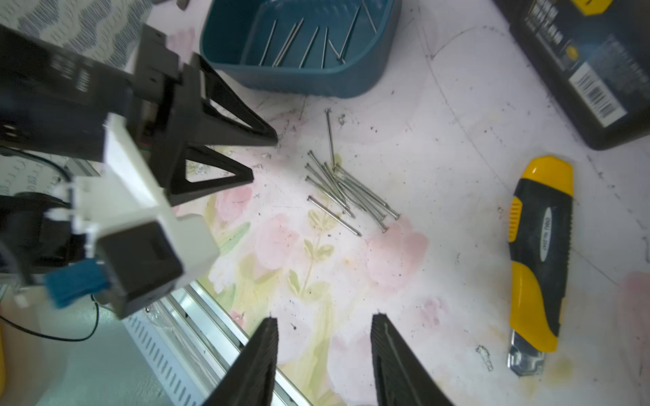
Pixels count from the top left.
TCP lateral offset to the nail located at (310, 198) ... left by 16 millimetres
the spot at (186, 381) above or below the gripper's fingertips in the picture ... below
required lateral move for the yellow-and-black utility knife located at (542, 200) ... right
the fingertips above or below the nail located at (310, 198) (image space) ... below
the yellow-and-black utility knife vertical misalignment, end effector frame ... up by 9 millimetres
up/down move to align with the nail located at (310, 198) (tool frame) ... down by 32 millimetres
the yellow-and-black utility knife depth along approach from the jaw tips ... 92 millimetres
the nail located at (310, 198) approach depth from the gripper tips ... 178 millimetres
